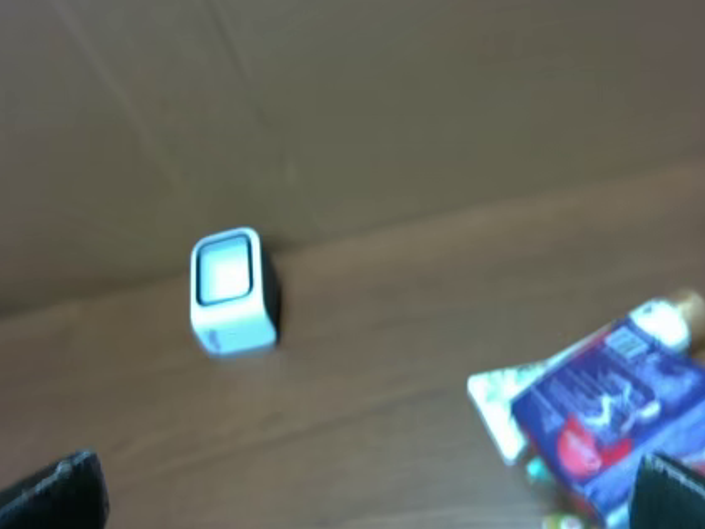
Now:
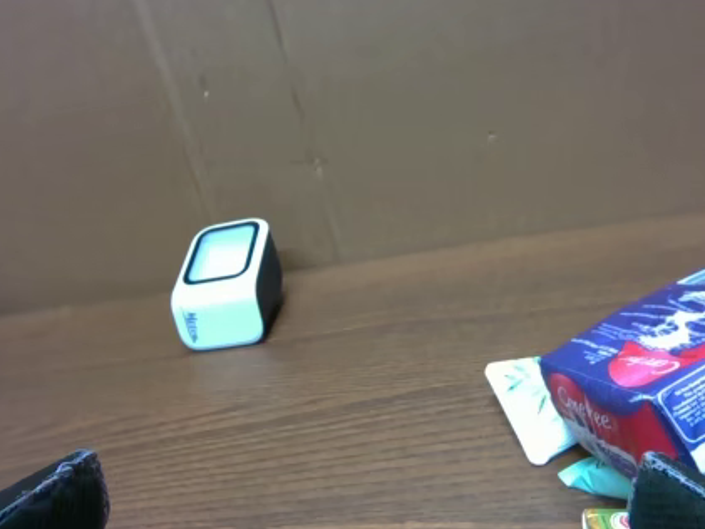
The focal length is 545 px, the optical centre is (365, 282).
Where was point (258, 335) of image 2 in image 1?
[272, 339]
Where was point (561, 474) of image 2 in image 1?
[527, 473]
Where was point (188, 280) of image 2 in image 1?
[201, 301]
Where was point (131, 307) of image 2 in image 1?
[137, 300]
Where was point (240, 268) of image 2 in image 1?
[246, 287]
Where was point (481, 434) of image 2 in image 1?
[468, 434]
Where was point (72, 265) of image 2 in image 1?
[68, 266]
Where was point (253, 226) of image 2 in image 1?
[245, 239]
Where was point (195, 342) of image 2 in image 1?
[218, 349]
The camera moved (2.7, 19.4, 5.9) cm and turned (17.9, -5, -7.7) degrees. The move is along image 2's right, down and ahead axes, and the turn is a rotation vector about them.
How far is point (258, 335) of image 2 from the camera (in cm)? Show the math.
Same point in image 1: (272, 339)
Lens distortion: small
Without the rotation = (272, 339) rotated by (-17.9, 5, 7.7) degrees = (296, 510)
Disparity in y = 510 - 335 = 175 px
Pixels from centre = 510 - 282 = 228 px
Depth = (focal length * move down - pixels from centre * move ahead) / disparity = (545 * 19.4 - 228 * 5.9) / 175 = (10573 - 1345.2) / 175 = 9227.8 / 175 = 52.7 cm
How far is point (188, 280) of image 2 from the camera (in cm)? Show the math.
Same point in image 1: (201, 301)
Lens distortion: small
Without the rotation = (201, 301) rotated by (-17.9, 5, 7.7) degrees = (232, 456)
Disparity in y = 456 - 280 = 176 px
Pixels from centre = 456 - 282 = 174 px
Depth = (focal length * move down - pixels from centre * move ahead) / disparity = (545 * 19.4 - 174 * 5.9) / 176 = (10573 - 1026.6) / 176 = 9546.4 / 176 = 54.2 cm
